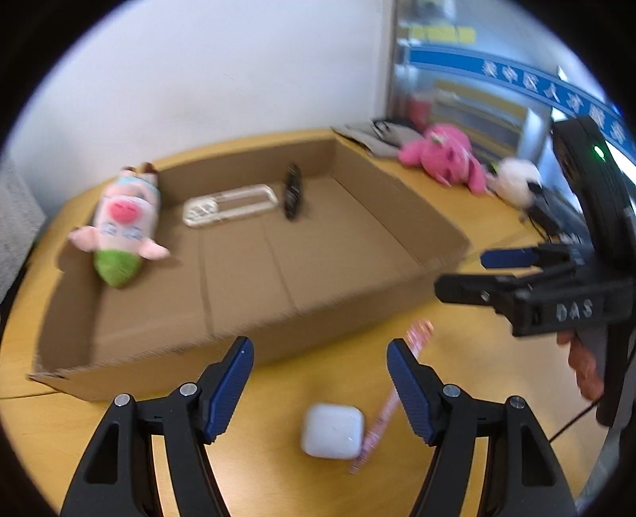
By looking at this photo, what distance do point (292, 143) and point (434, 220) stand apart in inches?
11.55

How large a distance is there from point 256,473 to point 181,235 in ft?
1.084

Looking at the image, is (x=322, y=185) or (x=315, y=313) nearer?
(x=315, y=313)

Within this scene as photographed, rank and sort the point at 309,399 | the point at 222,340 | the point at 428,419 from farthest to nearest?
the point at 309,399 → the point at 222,340 → the point at 428,419

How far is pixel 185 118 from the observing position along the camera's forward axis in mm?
620

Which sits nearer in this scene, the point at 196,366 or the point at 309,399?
the point at 196,366

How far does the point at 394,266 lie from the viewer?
29.8 centimetres

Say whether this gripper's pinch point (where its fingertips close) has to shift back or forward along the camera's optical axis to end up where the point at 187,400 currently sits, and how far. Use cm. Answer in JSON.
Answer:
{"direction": "back", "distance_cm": 6.4}

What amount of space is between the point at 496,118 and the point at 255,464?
1.010 meters

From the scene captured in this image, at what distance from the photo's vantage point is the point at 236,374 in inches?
3.58

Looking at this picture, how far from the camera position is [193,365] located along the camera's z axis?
15.0 centimetres

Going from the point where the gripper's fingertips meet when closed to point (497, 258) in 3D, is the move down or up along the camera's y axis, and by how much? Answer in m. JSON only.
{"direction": "up", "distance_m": 0.049}

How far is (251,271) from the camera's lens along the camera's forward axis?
284mm

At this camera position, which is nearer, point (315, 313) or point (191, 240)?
point (315, 313)

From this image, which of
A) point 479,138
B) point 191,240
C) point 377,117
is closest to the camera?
point 191,240

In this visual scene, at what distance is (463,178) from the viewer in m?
0.485

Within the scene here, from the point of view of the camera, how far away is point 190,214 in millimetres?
359

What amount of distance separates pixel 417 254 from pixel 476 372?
6.60 inches

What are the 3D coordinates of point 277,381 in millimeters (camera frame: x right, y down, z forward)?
(-36, 94, 199)

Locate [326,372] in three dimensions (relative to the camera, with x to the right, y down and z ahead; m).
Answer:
(0.008, 0.088, 0.206)

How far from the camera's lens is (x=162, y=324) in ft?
0.730

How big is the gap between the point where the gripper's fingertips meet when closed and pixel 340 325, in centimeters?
6.2

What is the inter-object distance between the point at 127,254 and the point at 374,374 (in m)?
0.312

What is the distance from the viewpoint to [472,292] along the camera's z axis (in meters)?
0.116

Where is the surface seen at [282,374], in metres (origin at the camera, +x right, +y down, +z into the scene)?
(-0.031, 0.090, 0.203)

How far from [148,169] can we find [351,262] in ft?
1.197

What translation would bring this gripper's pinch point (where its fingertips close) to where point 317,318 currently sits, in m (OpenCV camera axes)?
(0.000, -0.005, 0.032)
